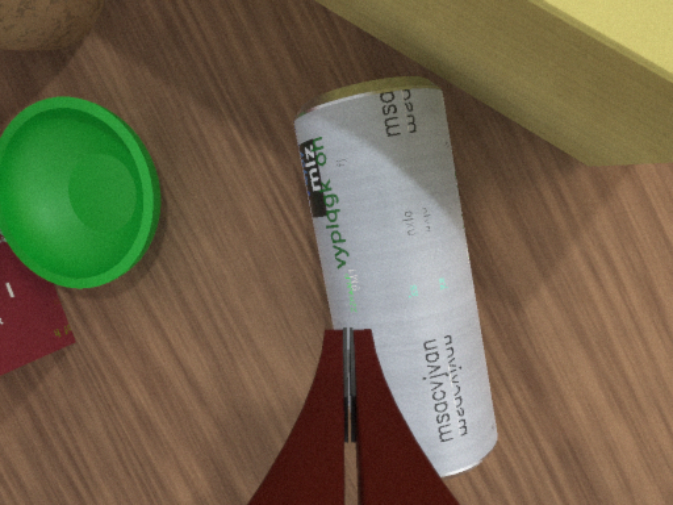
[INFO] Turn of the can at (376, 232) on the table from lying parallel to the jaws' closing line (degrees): 79
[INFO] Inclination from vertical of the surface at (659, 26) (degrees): 90
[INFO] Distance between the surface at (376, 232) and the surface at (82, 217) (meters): 0.159
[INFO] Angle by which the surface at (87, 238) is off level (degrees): 29
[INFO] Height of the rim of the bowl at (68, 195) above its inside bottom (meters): 0.021
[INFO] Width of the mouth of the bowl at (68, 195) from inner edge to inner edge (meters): 0.073
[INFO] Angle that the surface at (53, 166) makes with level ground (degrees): 32
